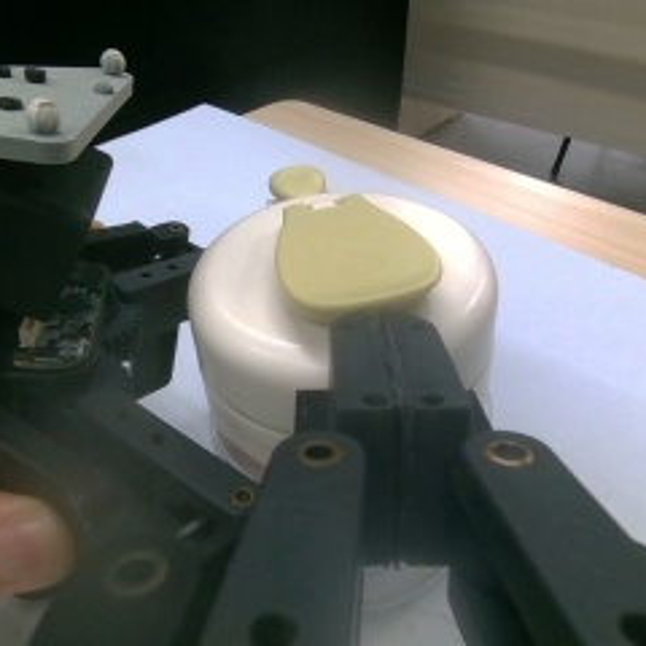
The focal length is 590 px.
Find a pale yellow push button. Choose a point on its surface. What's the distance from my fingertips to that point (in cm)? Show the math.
Where the fingertips would meet: pixel (371, 356), depth ~ 11.2 cm
Pale yellow push button: pixel (359, 262), depth ~ 11.4 cm
Forward = object depth - fingertip depth = 11.4 - 11.2 = 0.2 cm
Right of the fingertips ~ -0.2 cm
Down from the fingertips ~ -1.8 cm
Straight-line distance = sqrt(forward**2 + right**2 + down**2) = sqrt(0.2**2 + (-0.2)**2 + (-1.8)**2) = 1.8 cm
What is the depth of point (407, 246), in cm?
11.8
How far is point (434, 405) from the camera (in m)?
0.078
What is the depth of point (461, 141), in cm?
200.6
